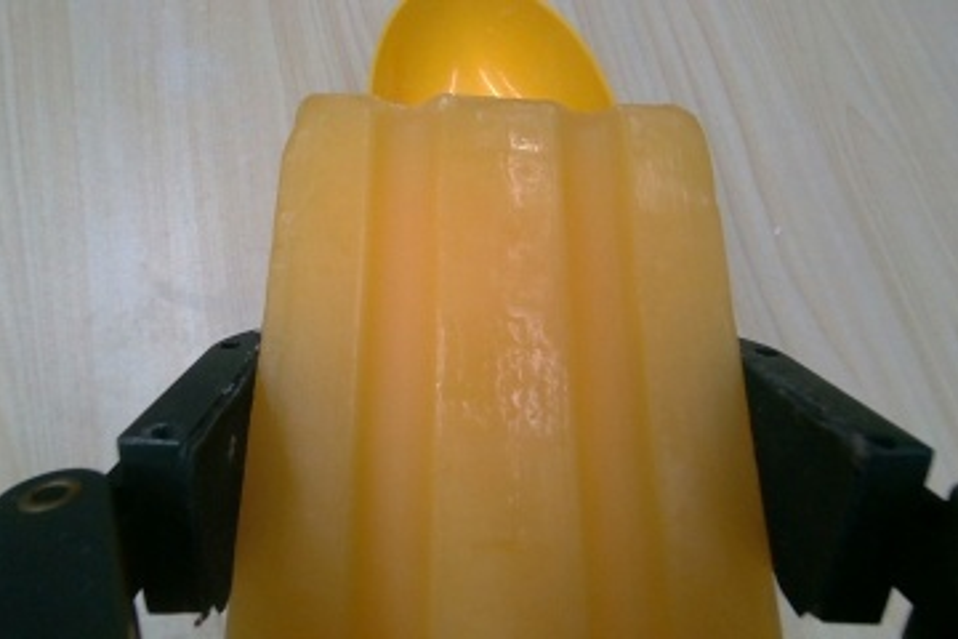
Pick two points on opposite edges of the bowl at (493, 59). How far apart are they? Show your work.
Actual span ≈ 6.9 cm
Opposite edges: (380, 47), (592, 57)
Span in pixels = √((592 - 380)² + (57 - 47)²) = 212 px
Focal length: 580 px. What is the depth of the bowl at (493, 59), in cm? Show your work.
Depth = focal length · actual span / span in pixels = 580 · 6.9 / 212 = 18.9 cm
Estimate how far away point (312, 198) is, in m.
0.085
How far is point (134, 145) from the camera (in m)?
0.228
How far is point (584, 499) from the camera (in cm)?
7.5
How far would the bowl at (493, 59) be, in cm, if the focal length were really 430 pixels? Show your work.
Depth = focal length · actual span / span in pixels = 430 · 6.9 / 212 = 14.0 cm
